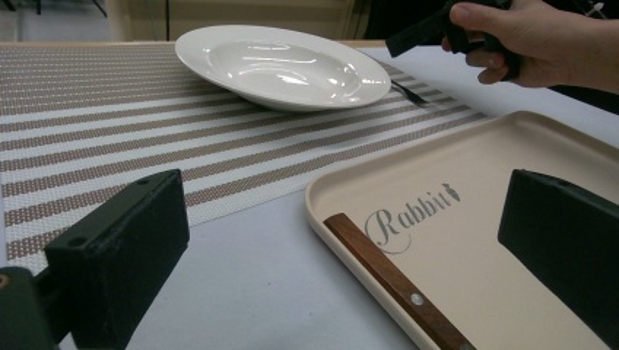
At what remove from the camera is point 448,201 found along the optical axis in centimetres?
23.2

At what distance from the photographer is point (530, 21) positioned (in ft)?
0.982

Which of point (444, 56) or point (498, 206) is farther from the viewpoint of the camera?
point (444, 56)

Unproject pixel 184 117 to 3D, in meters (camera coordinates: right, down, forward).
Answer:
(-0.103, -0.048, 0.260)

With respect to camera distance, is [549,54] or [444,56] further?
[444,56]

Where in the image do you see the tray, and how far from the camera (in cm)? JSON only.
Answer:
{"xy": [527, 139], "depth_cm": 35.4}

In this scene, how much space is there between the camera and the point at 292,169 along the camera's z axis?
0.756 ft

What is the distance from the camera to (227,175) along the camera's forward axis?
212 mm

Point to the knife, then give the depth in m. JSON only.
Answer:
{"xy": [397, 285], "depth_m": 0.152}

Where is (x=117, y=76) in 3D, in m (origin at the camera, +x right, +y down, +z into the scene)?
(-0.180, -0.093, 0.295)

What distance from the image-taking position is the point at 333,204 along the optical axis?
0.206 m

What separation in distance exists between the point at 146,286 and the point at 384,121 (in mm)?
292

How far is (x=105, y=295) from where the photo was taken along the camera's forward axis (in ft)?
0.185

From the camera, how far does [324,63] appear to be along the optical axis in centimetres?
37.7

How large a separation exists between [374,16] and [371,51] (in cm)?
129.0

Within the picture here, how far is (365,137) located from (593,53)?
218mm

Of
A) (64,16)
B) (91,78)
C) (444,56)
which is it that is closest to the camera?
(91,78)

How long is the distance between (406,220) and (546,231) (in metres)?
0.120

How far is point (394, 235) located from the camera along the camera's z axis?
0.637ft
